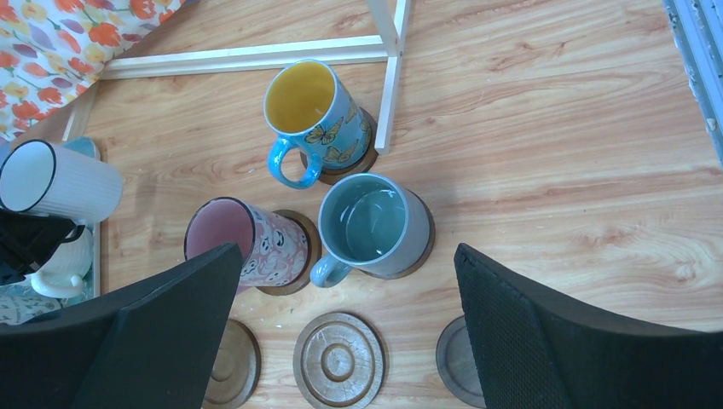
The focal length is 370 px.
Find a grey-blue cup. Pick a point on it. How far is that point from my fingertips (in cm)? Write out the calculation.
Where the fingertips would meet: at (343, 250), depth ≈ 14.9 cm
Grey-blue cup: at (373, 213), depth ≈ 43.1 cm
Ahead = object depth - fingertip depth = 43.1 - 14.9 = 28.2 cm
Right of the fingertips ≈ 2.3 cm
Down from the fingertips ≈ -0.7 cm
Distance = sqrt(ahead^2 + right^2 + down^2) = sqrt(28.2^2 + 2.3^2 + (-0.7)^2) = 28.3 cm
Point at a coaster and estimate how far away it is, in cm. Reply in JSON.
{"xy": [338, 351], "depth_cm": 41.7}
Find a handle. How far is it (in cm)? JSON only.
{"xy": [285, 144], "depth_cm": 37.8}
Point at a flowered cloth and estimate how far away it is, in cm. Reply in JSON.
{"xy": [64, 36], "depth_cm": 55.0}
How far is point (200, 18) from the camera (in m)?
0.64
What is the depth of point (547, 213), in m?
0.38
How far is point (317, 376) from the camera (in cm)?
41.7
